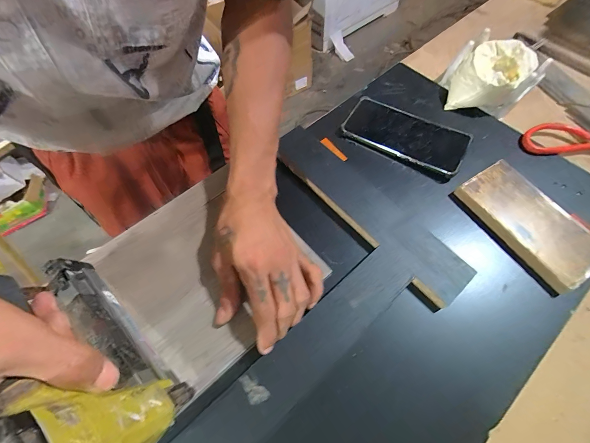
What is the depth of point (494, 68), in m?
0.383
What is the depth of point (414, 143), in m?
0.383
